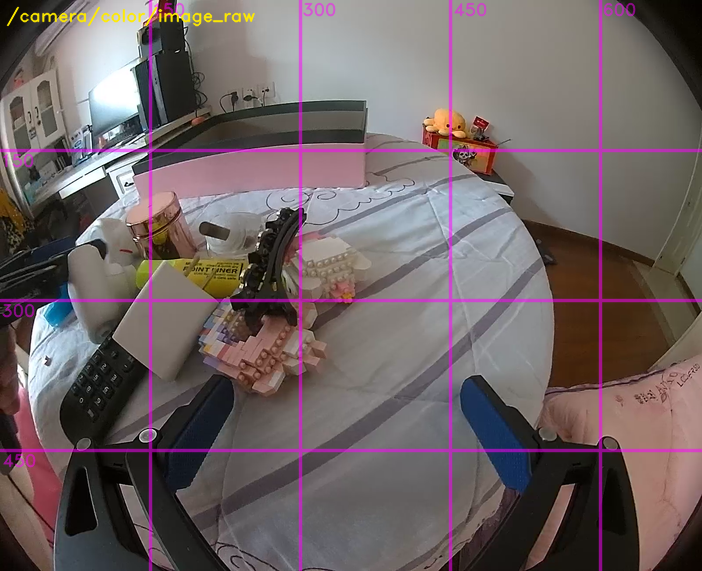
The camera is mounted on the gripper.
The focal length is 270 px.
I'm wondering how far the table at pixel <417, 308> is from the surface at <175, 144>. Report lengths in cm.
39.7

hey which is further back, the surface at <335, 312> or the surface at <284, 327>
surface at <335, 312>

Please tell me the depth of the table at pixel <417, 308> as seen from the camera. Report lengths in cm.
14.4

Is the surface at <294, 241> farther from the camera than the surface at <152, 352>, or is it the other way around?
surface at <294, 241>

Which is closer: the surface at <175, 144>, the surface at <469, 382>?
surface at <469, 382>

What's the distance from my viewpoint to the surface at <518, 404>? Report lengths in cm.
10.5

